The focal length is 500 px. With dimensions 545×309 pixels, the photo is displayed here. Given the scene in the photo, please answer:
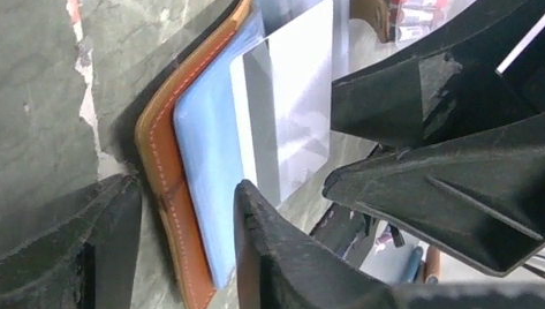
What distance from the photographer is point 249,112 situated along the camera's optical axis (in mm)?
177

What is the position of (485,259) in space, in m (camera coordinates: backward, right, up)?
(-0.206, 0.081, -0.040)

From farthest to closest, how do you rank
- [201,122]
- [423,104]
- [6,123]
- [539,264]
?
1. [539,264]
2. [423,104]
3. [201,122]
4. [6,123]

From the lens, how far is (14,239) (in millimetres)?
116

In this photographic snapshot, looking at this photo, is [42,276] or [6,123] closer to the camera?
[42,276]

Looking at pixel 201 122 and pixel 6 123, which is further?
pixel 201 122

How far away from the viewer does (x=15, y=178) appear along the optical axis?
0.11 metres

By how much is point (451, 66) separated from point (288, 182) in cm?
8.6

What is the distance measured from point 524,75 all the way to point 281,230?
170 mm

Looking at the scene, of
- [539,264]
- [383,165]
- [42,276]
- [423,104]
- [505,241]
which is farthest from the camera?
[539,264]

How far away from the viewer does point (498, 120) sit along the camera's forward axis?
23.0 cm

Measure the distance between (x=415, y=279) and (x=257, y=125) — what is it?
722 mm

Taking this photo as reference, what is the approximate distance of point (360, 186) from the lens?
18.7 cm

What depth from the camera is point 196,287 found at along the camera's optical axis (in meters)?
0.19

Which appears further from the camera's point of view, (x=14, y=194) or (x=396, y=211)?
(x=396, y=211)

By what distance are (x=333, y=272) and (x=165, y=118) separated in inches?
3.15

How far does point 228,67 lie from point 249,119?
0.081ft

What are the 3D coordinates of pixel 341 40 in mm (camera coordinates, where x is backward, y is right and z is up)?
(-249, 33, 56)

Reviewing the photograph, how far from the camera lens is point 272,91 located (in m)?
0.18

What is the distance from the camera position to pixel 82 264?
0.275 ft

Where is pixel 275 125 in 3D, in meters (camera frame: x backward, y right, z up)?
(-0.195, 0.001, 0.012)

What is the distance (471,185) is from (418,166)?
25mm

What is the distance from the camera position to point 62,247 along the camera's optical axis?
0.09m
